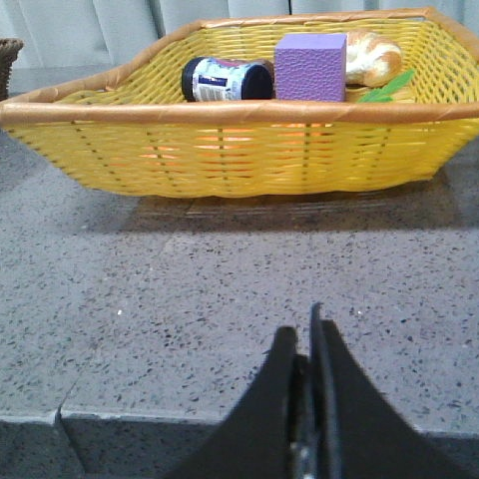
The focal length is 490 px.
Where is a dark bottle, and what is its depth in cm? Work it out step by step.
Location: (225, 80)
Endpoints: (182, 79), (272, 79)
Apparent span = 272 - 182 = 90 px
Real span ~ 8.7 cm
Distance = focal length * real span / apparent span = 490 * 8.7 / 90 = 47.4 cm
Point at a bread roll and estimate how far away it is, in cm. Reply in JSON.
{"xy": [372, 58], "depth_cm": 48.6}
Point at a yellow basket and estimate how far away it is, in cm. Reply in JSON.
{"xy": [280, 151], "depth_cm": 26.3}
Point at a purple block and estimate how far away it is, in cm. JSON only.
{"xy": [310, 67], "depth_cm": 43.0}
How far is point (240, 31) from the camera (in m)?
0.576
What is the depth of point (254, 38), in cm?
57.7
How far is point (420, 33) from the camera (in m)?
0.543
